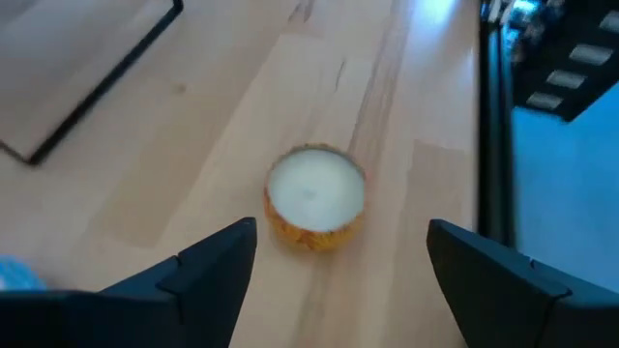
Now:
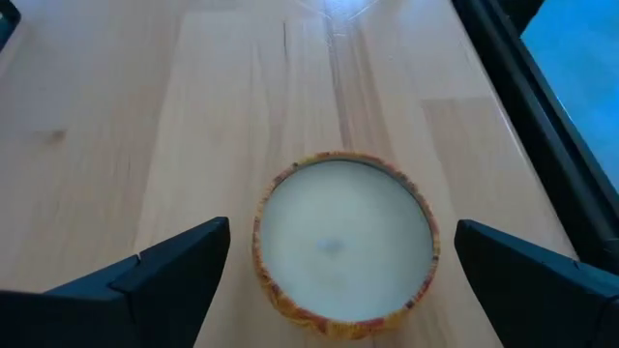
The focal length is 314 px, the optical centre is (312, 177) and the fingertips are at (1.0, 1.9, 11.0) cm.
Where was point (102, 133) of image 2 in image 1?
[207, 95]
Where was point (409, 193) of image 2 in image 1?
[363, 181]
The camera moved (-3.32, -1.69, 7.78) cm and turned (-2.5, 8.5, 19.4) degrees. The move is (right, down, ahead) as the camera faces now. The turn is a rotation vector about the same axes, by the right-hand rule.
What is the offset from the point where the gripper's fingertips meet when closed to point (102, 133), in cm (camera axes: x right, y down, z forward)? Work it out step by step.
In image 1: (207, 95)
Lens distortion: small, but there's too little parallax to triangulate reliably
Depth by eye ≈ 16.5 cm
Right of the camera ≈ -11.2 cm
Down from the camera ≈ -2.3 cm
Offset = (right, down, depth) - fingertips = (-11.2, -2.3, 16.5) - (1.0, 1.9, 11.0) = (-12.2, -4.2, 5.5) cm
Between the fingers? no
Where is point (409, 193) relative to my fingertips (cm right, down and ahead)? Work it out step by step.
In image 1: (363, 181)
Lens distortion: small
Corrected for the turn = (363, 181) rotated by (2.5, -8.5, -19.4) degrees = (313, 158)
Shift in x = 313 - 409 = -96 px
Pixels from centre = 313 - 312 = 1 px
Depth = (focal length · move right - pixels from centre · move ahead) / shift = (314 · (-3.32) - 1 · 7.78) / (-96) = (-1042.48 - 7.78) / (-96) = -1050.26 / (-96) = 10.9 cm
Right of the camera = (x - centre x) · depth / focal length = (409 - 312) · 10.9 / 314 = 3.4 cm
Down from the camera = (y - centre y) · depth / focal length = (193 - 177) · 10.9 / 314 = 0.6 cm
Offset = (right, down, depth) - fingertips = (3.4, 0.6, 10.9) - (1.0, 1.9, 11.0) = (2.4, -1.3, -0.1) cm
Between the fingers? maybe
